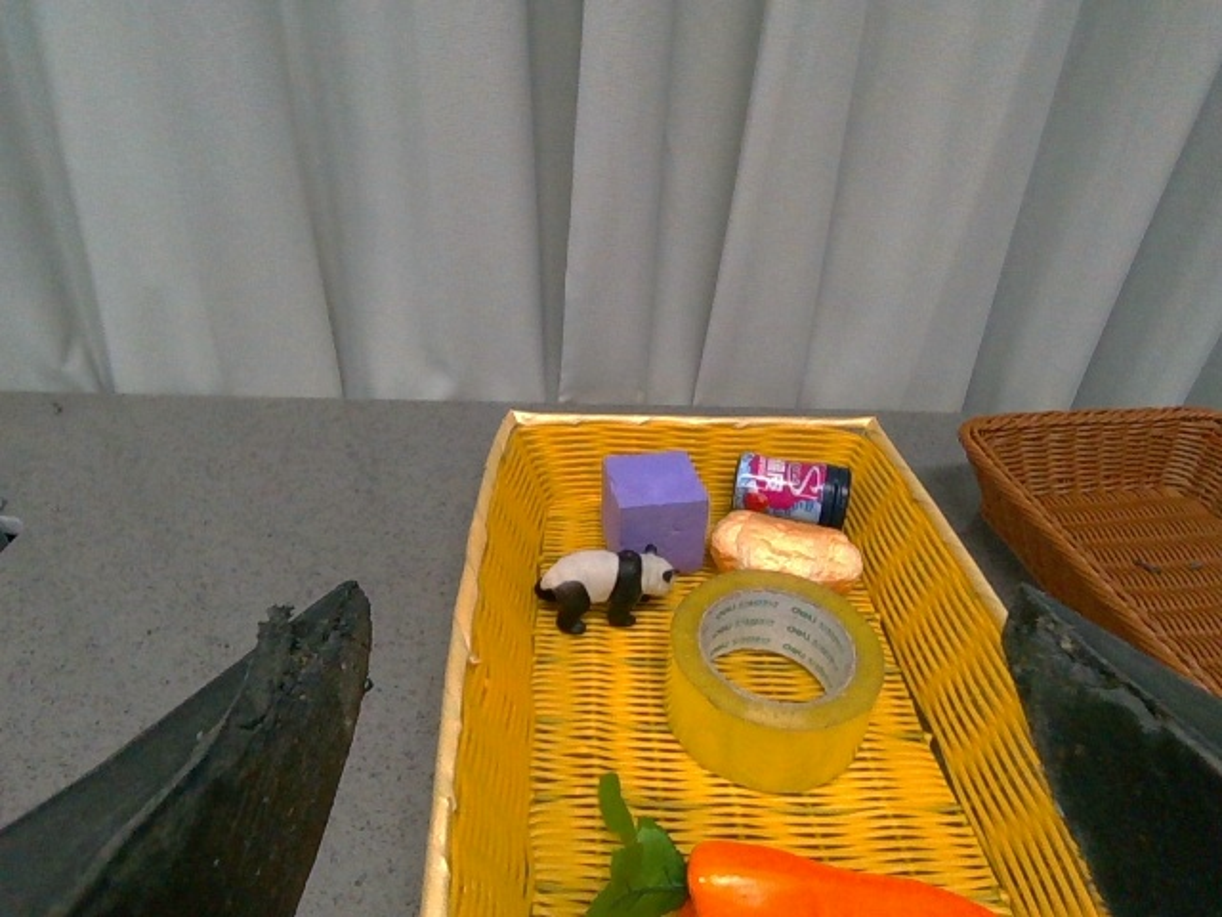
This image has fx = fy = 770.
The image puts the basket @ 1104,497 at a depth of twenty-four inches.
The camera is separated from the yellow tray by fifteen inches.
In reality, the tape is four inches wide.
